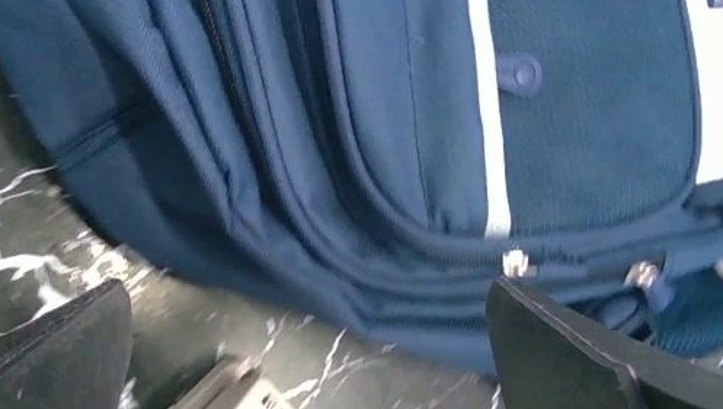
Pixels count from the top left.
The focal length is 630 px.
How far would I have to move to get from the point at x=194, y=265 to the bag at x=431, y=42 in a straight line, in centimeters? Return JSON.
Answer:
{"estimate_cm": 11.0}
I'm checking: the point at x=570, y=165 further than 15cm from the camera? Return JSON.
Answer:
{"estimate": true}
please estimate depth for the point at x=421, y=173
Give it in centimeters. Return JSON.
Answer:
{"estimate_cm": 19.8}
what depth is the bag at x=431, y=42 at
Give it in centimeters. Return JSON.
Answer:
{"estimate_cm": 19.8}
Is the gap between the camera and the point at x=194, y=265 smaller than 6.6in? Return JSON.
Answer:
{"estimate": false}
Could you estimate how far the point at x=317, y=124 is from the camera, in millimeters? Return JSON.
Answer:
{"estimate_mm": 189}
